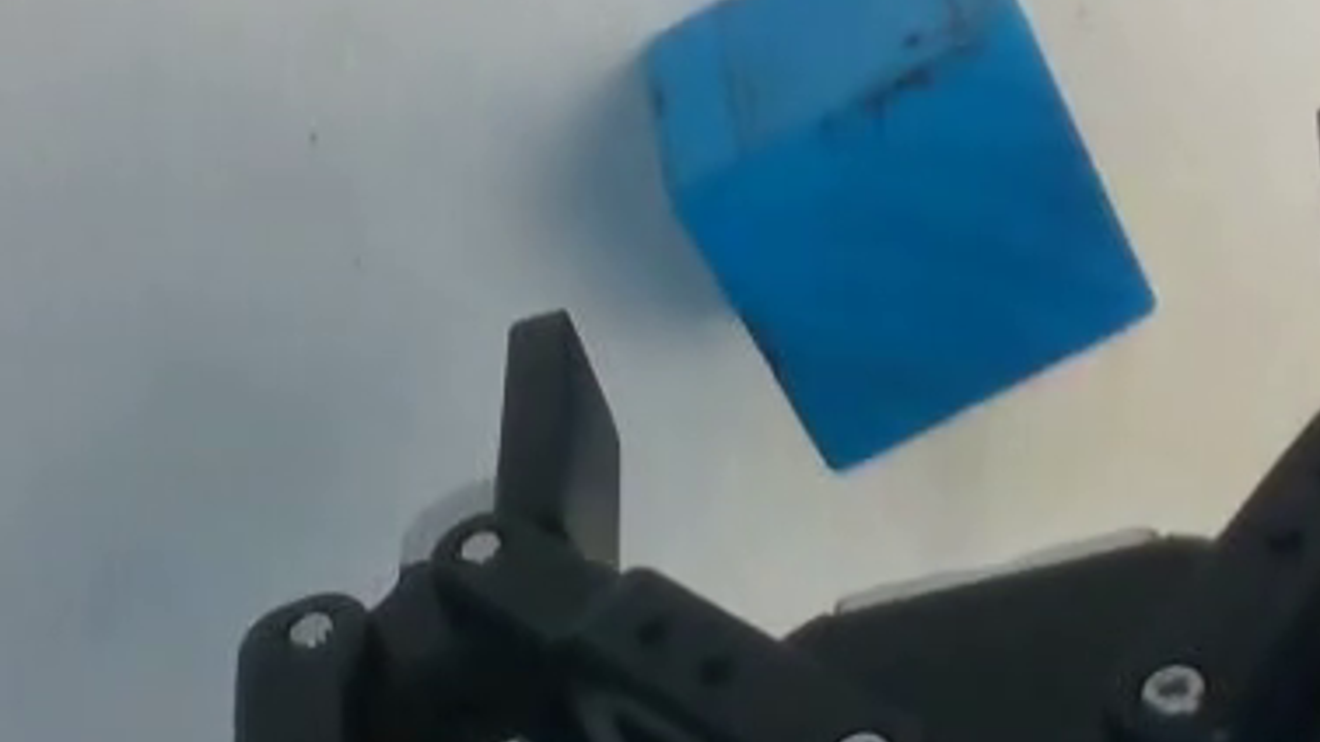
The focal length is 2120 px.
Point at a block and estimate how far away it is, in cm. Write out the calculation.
Location: (898, 173)
Endpoints: (711, 268), (1059, 89)
Size in pixels = sqrt((1059 - 711)^2 + (268 - 89)^2) = 391 px
True size ≈ 4.6 cm
Distance = focal length * true size / size in pixels = 2120 * 4.6 / 391 = 24.9 cm
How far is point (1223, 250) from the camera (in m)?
0.332
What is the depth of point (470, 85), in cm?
31.0
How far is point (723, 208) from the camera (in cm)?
25.4
